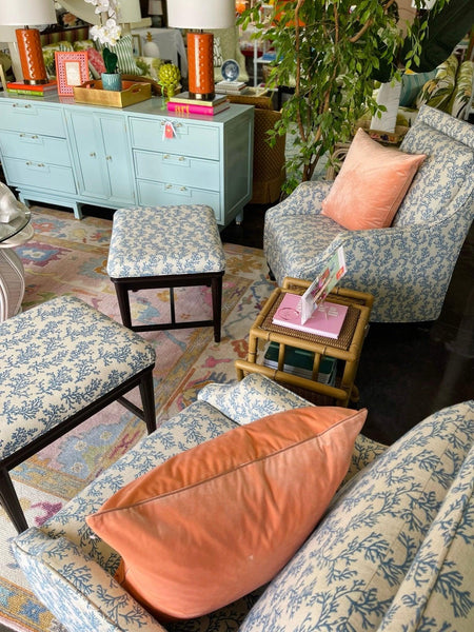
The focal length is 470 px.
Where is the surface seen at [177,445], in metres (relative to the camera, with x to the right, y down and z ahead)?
(-0.15, 0.32, 1.17)

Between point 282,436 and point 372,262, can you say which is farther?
point 372,262

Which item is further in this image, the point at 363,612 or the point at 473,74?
the point at 473,74

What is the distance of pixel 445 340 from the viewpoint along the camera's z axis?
2.26 metres

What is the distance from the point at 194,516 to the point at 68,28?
20.0 feet

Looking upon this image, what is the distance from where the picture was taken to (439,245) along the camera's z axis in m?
1.99

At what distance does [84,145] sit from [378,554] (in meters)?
2.99

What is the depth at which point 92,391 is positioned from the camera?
132 centimetres

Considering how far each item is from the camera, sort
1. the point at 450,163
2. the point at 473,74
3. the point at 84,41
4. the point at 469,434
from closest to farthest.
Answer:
the point at 469,434 → the point at 450,163 → the point at 473,74 → the point at 84,41

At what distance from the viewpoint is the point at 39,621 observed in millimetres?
1242

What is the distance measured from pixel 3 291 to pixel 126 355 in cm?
99

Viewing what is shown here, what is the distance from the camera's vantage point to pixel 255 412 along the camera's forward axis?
3.92ft

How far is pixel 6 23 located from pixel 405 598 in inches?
129

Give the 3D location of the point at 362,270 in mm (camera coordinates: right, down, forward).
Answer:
(525, -191, 1979)

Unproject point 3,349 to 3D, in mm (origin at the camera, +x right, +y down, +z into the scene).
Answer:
(-690, 98, 1403)

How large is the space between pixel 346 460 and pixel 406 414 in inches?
47.1

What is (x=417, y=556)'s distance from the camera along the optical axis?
21.6 inches

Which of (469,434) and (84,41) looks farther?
(84,41)

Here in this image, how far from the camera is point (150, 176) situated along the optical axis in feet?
9.53

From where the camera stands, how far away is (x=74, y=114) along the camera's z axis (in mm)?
2902

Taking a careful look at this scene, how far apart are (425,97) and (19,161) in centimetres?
302

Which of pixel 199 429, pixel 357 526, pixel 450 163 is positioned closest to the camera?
pixel 357 526

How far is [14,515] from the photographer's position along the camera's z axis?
1.28m
